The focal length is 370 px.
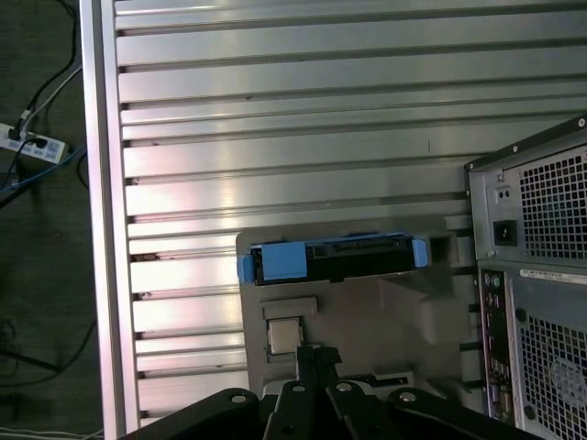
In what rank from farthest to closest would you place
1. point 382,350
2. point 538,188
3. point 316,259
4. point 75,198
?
point 75,198, point 382,350, point 538,188, point 316,259

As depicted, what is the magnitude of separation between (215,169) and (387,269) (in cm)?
22.7

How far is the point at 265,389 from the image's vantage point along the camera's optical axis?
33.4 centimetres

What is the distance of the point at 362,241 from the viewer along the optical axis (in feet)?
0.75

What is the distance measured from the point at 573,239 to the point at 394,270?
0.15m

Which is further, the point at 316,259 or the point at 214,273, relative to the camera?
the point at 214,273

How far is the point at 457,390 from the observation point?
35.8 cm

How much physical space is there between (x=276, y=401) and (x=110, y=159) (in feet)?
1.13

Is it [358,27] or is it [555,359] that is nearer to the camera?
[555,359]

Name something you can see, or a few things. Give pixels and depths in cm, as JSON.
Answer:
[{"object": "disk", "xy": [335, 259], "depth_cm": 22.3}]

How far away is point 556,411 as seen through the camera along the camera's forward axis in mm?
276

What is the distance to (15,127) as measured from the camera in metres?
1.19

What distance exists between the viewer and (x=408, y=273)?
1.230 feet

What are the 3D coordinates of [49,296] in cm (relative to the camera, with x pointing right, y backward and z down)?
(-79.4, -118.5, 23.8)

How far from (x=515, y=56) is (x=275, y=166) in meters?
0.29

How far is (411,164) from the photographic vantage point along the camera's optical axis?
38.7 cm

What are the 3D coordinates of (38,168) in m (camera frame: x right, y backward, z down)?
(-0.845, -1.200, -0.187)

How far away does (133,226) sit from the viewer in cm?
37.6
